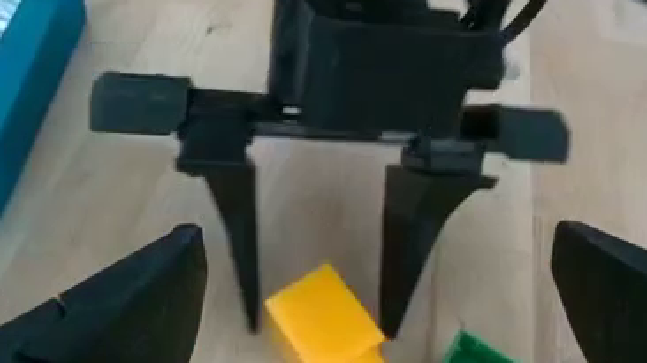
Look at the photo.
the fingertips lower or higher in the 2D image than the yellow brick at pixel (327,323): higher
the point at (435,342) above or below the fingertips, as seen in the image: below
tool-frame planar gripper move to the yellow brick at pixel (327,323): 0.8 centimetres to the left; 8.5 centimetres down
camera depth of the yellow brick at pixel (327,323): 22.0 centimetres
